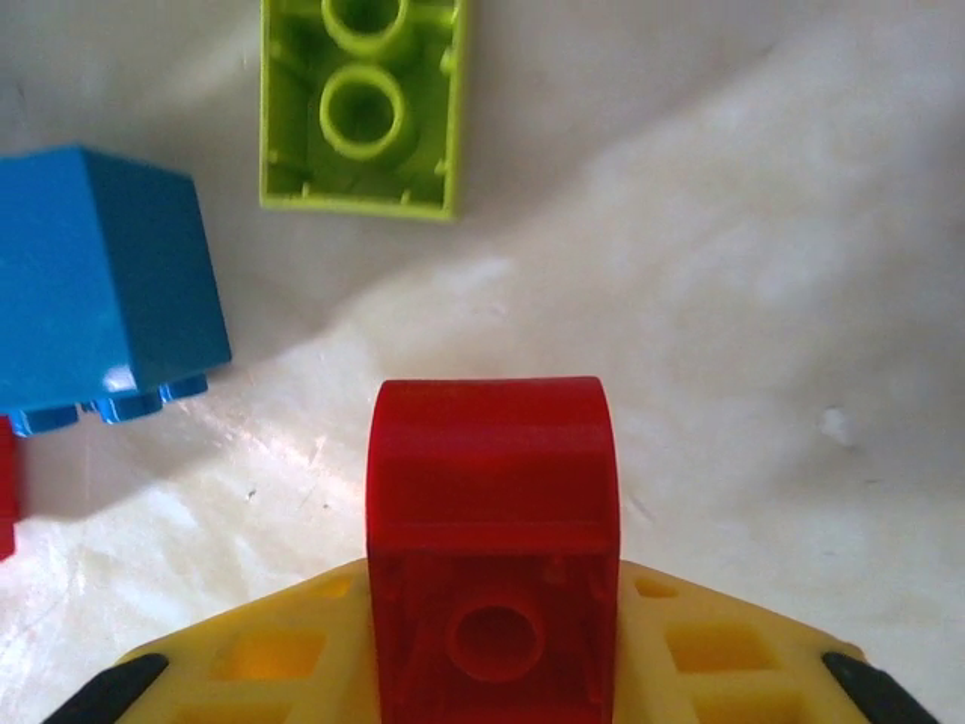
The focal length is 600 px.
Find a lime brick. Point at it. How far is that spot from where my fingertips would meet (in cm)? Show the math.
Where the fingertips would meet: at (486, 592), depth ≈ 9.3 cm
Lime brick: at (362, 104), depth ≈ 9.9 cm
Ahead = object depth − fingertip depth = 9.9 − 9.3 = 0.6 cm
Right of the fingertips ≈ -2.1 cm
Down from the fingertips ≈ -8.0 cm
Distance = √(ahead² + right² + down²) = √(0.6² + (-2.1)² + (-8.0)²) = 8.3 cm
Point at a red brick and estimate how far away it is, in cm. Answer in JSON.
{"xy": [493, 543], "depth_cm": 7.8}
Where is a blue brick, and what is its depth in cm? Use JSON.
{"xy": [106, 278], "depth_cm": 9.1}
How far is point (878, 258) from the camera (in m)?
0.114
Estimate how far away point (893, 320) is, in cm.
11.6
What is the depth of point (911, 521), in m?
0.122
